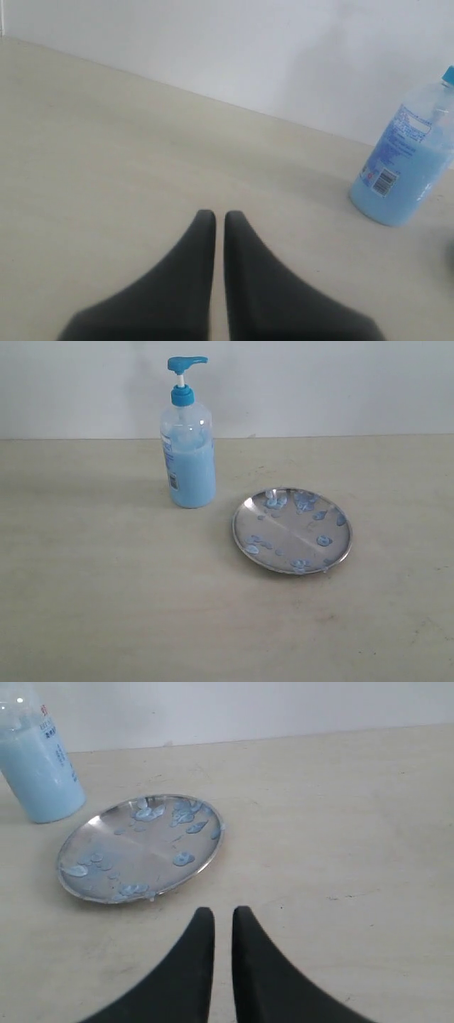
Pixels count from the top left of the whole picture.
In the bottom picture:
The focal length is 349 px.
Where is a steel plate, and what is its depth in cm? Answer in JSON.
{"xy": [141, 847], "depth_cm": 43.2}
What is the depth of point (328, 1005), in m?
0.07
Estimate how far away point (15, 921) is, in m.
0.36
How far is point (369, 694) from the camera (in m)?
0.58
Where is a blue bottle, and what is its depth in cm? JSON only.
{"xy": [39, 759], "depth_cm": 45.7}
